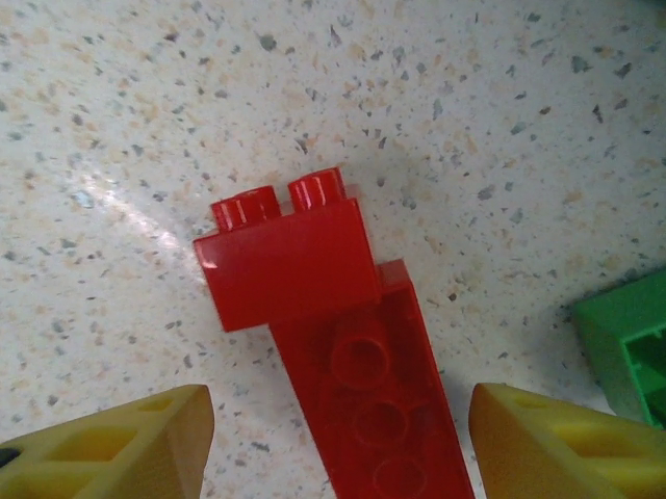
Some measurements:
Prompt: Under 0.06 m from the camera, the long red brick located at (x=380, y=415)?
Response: no

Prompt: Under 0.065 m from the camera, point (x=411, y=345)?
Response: no

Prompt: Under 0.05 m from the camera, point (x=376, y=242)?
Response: no

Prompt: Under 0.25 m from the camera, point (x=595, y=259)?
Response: yes

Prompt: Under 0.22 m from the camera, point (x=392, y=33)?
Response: yes

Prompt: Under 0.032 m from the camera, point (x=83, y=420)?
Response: no

